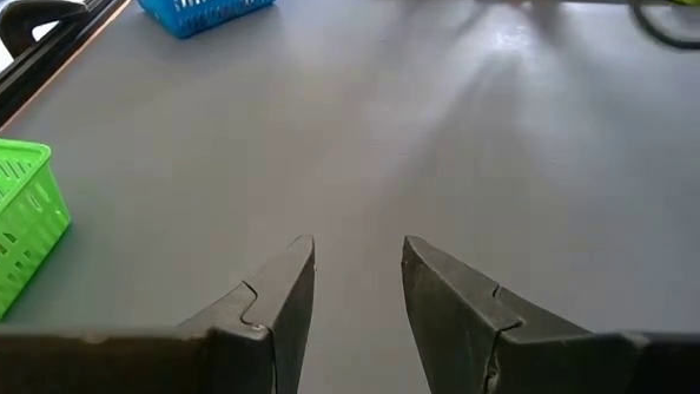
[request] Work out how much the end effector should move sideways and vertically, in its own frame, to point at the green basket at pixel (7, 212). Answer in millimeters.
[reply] left by 171 mm; down by 22 mm
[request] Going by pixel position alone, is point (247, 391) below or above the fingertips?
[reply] below
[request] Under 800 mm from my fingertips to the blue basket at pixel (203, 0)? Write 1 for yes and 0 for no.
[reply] 1
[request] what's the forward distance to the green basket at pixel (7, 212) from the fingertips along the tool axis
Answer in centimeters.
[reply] 7.7 cm
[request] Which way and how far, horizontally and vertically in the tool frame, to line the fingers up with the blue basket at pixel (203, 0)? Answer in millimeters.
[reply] left by 133 mm; up by 99 mm
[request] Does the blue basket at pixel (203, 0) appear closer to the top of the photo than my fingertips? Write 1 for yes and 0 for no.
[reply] 1
